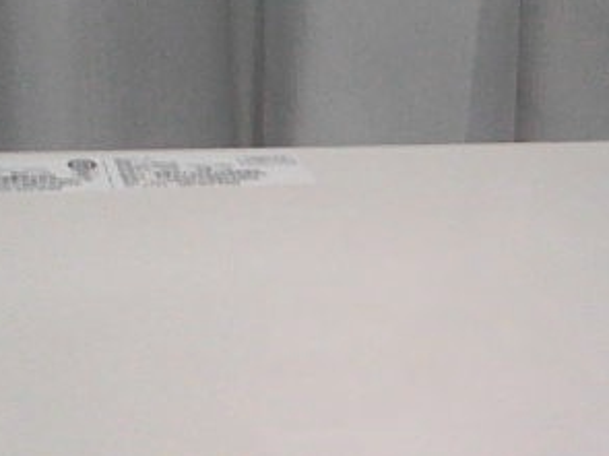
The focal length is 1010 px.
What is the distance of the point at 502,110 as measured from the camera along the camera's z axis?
49.6 centimetres

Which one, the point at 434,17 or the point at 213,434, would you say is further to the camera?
the point at 434,17

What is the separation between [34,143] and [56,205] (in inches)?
6.36

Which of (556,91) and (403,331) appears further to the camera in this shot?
(556,91)

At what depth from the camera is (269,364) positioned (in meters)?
0.223

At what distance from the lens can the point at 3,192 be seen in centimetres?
29.1

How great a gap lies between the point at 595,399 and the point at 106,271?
12.1cm

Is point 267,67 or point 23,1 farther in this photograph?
point 267,67

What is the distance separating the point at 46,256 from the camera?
0.259 m

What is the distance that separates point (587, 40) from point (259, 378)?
368 millimetres

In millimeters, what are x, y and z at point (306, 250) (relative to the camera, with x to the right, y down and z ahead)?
(1, 6, 273)

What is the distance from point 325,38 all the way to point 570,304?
0.235 metres

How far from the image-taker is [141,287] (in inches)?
9.77

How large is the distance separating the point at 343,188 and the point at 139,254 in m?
0.075

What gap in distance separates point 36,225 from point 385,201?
0.100 m

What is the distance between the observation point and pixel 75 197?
291 mm

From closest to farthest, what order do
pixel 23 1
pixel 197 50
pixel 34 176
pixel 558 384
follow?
pixel 558 384 < pixel 34 176 < pixel 23 1 < pixel 197 50

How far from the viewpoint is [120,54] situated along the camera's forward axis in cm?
43.1

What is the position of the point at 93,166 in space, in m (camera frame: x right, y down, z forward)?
(-0.062, -0.018, 0.311)

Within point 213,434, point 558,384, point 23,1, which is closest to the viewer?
point 213,434

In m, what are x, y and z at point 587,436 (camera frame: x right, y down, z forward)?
(0.059, 0.043, 0.206)

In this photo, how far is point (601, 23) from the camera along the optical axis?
52.1 centimetres

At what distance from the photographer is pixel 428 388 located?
0.218 meters
